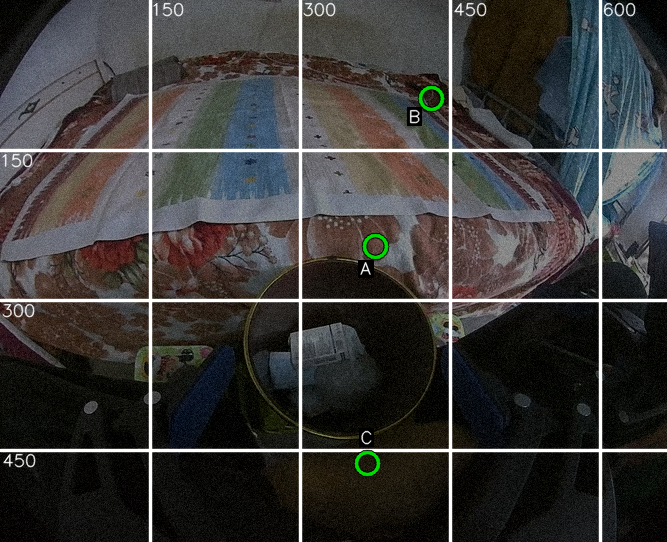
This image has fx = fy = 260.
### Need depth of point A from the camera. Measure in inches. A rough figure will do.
15

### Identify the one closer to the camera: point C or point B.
point C

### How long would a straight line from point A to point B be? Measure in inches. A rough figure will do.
44

